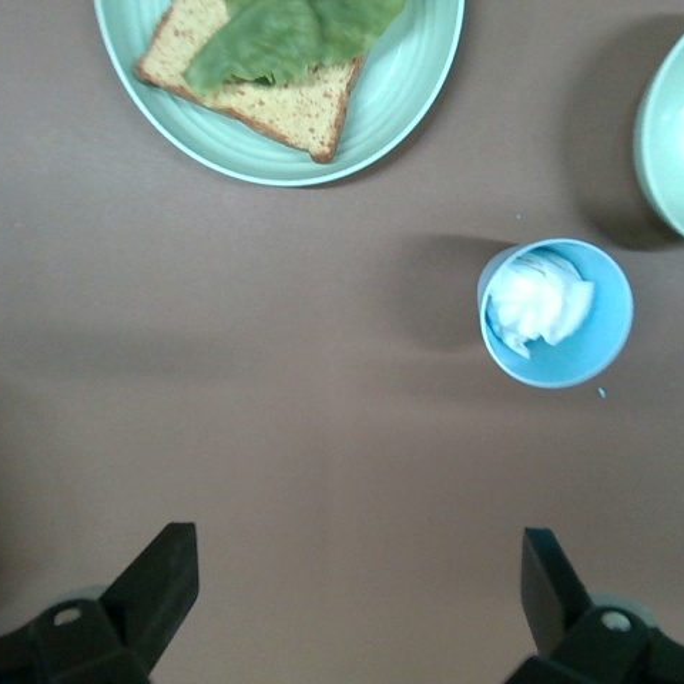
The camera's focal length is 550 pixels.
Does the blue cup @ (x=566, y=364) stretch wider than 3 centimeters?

Yes.

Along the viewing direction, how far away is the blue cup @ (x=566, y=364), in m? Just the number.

0.307

